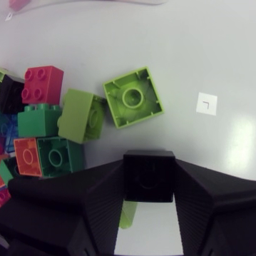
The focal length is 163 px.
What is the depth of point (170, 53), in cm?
12.0
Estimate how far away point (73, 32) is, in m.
0.125
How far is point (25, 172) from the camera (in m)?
0.104
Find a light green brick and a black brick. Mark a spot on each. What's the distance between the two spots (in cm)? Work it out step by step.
Light green brick: pixel (132, 96), depth ≈ 10.4 cm
Black brick: pixel (149, 174), depth ≈ 9.8 cm
Gap across the image ≈ 5.1 cm
Depth gap = 10.4 − 9.8 = 0.6 cm
Straight-line distance = √(gap across the image² + depth gap²) = √(5.1² + 0.6²) = 5.1 cm
